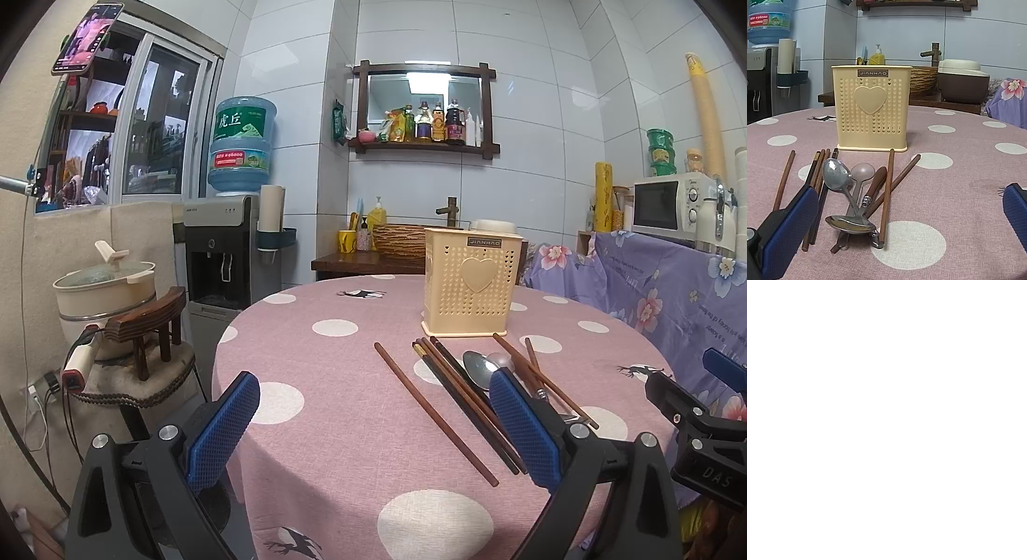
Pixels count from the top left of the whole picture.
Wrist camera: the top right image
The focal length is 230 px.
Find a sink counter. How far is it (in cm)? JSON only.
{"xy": [935, 98], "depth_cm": 108.6}
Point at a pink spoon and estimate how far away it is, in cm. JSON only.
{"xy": [863, 172], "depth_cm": 31.2}
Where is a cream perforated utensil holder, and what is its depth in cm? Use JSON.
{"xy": [872, 112], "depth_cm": 40.2}
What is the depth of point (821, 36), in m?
1.092
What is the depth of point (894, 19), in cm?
138.8
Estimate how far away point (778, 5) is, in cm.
90.8
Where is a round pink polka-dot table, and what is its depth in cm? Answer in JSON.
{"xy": [984, 178], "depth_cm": 32.4}
